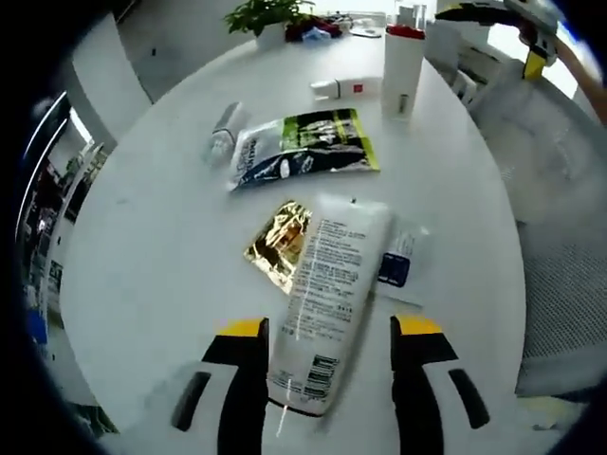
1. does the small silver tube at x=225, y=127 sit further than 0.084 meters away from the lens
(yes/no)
Yes.
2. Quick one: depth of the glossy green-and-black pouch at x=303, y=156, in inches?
The glossy green-and-black pouch at x=303, y=156 sits about 7.7 inches away.
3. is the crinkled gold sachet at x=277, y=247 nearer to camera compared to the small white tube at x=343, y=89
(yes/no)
Yes.
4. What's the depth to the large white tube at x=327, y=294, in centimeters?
11.5 centimeters.
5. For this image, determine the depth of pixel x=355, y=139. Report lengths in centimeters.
Maybe 20.2 centimeters.
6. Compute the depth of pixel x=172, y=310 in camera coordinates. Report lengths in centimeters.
Close to 14.1 centimeters.
